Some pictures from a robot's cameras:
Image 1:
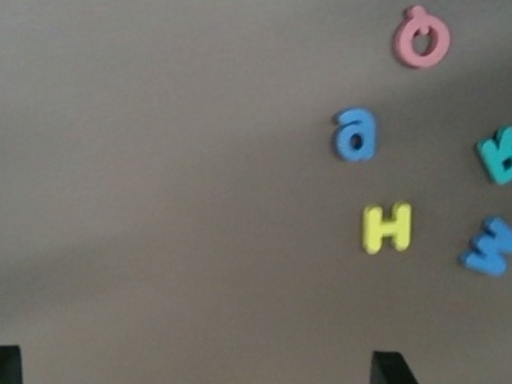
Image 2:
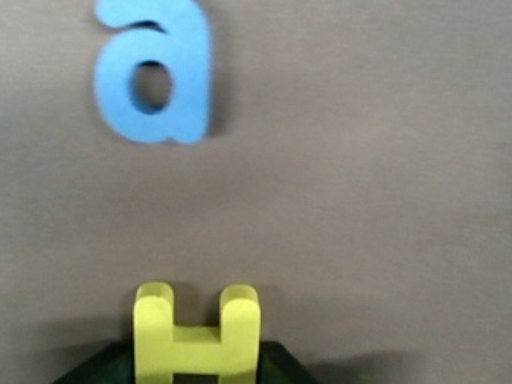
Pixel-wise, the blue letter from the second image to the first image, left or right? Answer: Right
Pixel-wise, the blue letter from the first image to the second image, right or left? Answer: Left
